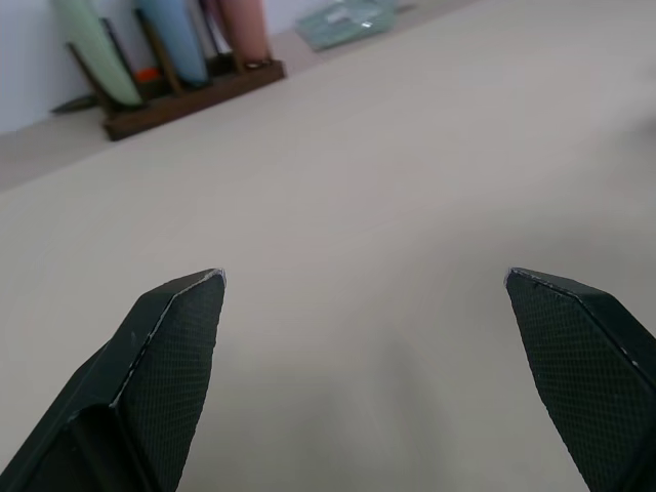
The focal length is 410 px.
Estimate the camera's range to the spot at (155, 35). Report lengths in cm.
42.7cm
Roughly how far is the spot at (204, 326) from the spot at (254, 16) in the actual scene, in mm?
468mm
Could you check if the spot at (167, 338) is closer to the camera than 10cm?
yep
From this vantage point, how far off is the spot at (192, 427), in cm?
7.8cm
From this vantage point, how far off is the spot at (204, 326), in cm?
8.8cm
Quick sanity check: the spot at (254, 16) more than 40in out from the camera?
nope
